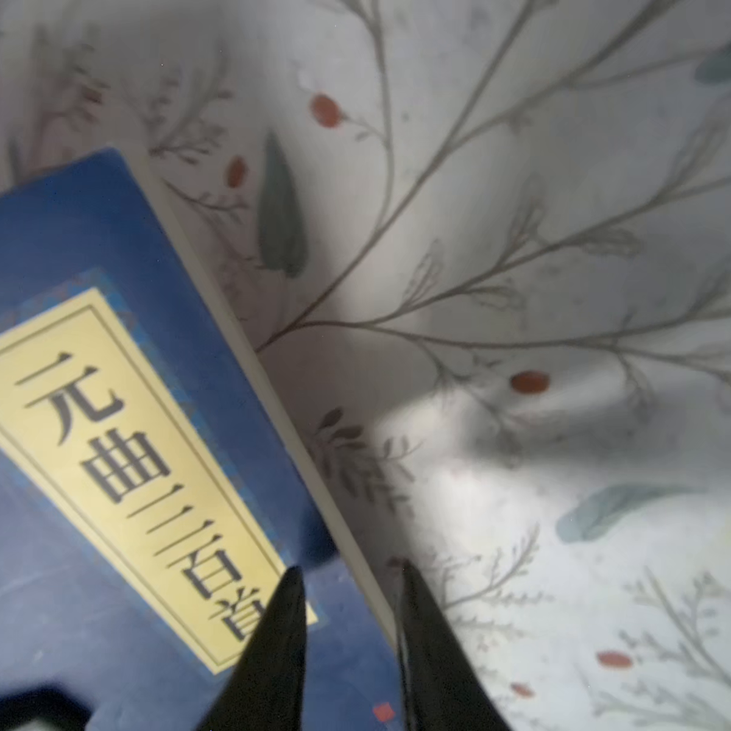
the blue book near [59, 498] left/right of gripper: left
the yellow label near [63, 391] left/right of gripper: left
